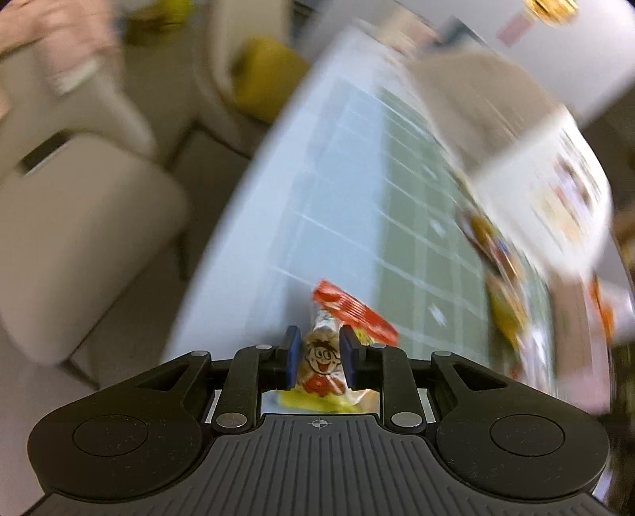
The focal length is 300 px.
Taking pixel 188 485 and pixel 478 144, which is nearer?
pixel 188 485

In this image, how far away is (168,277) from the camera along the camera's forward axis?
2.698 ft

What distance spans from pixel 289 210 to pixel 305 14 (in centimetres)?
353.4

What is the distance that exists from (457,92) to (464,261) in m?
0.441

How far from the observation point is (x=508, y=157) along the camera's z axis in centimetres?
36.3

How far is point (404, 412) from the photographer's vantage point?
0.061 meters

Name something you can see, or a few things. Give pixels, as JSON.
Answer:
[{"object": "small clear snack packet", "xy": [323, 357]}]

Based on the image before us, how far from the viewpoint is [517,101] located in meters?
0.431

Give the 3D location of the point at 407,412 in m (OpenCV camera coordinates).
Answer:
(0.021, 0.036, 0.062)

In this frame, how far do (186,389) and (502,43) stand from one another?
210.1 centimetres

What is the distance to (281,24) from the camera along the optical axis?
77.5 cm

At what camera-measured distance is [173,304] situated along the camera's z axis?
0.797 meters

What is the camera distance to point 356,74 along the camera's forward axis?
404 mm

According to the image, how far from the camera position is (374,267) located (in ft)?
0.739

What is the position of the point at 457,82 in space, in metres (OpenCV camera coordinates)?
(0.298, -0.386, 0.506)

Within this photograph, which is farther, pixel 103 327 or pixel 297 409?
pixel 103 327

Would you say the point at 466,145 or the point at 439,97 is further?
the point at 439,97

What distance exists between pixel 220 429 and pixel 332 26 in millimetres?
1919
